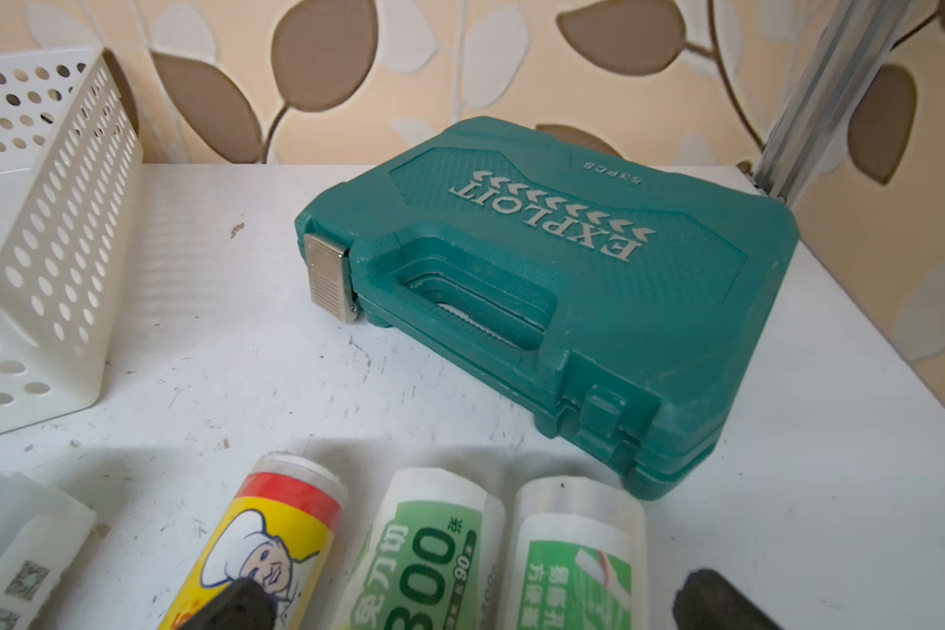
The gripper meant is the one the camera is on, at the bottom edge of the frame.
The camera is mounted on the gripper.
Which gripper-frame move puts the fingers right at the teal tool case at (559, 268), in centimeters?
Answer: 4.8 cm right, 3.4 cm up and 14.7 cm forward from the fingertips.
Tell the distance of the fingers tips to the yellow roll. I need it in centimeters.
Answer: I'd put it at 8.0 cm.
